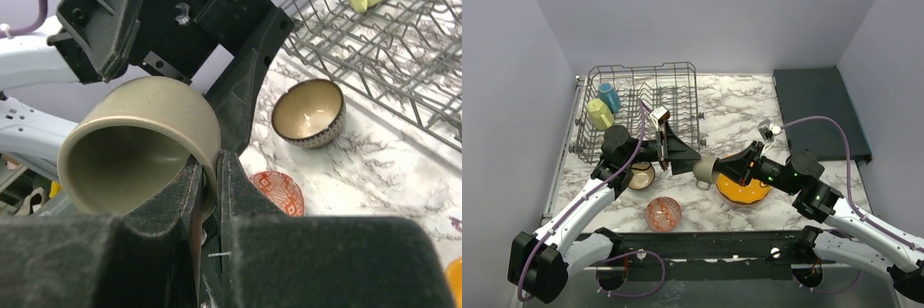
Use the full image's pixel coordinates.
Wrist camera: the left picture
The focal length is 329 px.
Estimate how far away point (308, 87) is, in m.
0.514
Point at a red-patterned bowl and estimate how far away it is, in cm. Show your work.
Position in the image: (277, 193)
Edge pixels: (261, 172), (305, 210)
Apparent size = sqrt((305 - 261)^2 + (210 - 172)^2) = 58 px
Actual size ≈ 7.8 cm
Depth = focal length * actual size / apparent size = 329 * 7.8 / 58 = 44.2 cm
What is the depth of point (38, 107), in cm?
69.9
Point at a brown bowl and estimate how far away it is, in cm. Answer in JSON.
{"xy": [309, 113], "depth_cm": 53.0}
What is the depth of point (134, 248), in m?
0.042
